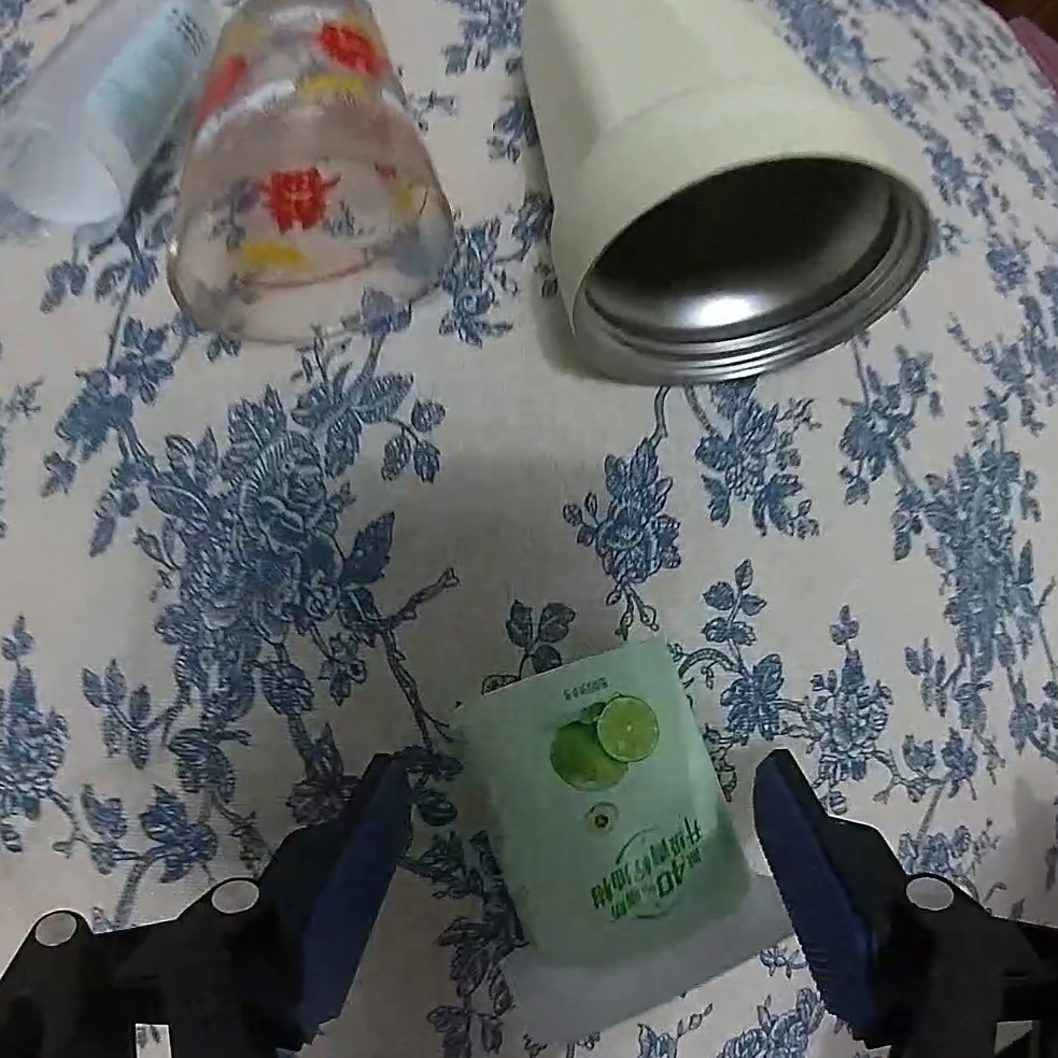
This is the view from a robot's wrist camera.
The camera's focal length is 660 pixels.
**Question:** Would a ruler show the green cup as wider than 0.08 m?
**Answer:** No

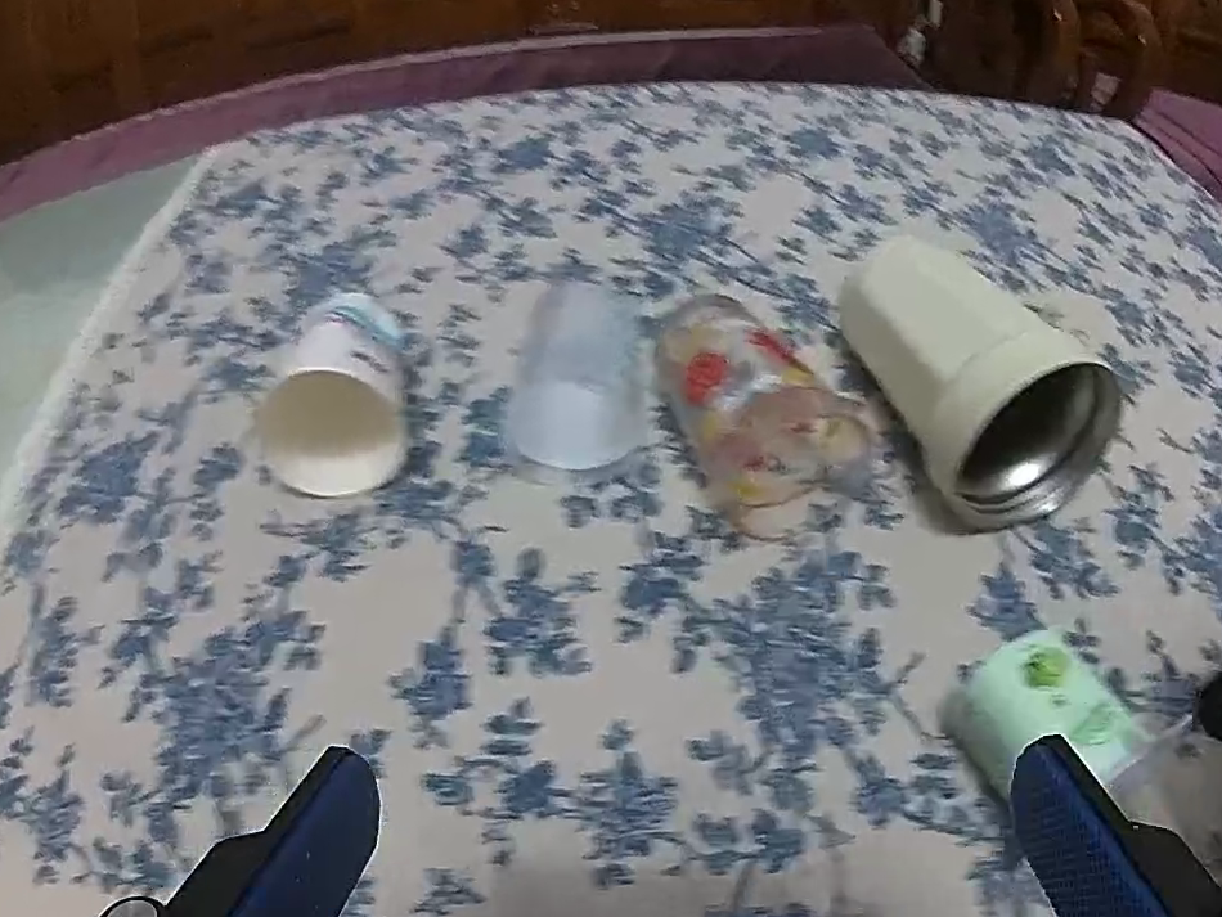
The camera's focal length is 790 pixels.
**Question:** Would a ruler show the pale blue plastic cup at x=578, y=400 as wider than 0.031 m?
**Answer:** Yes

